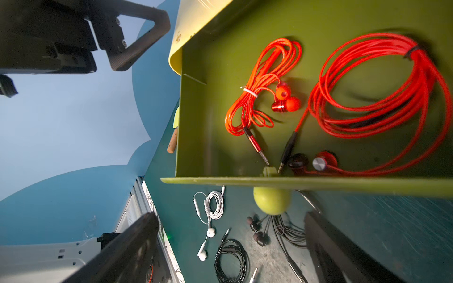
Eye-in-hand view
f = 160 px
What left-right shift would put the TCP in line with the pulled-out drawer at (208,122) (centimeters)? 2.3 cm to the left.
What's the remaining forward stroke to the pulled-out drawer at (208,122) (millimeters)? About 114 mm.
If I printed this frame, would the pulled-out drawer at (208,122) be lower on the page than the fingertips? No.
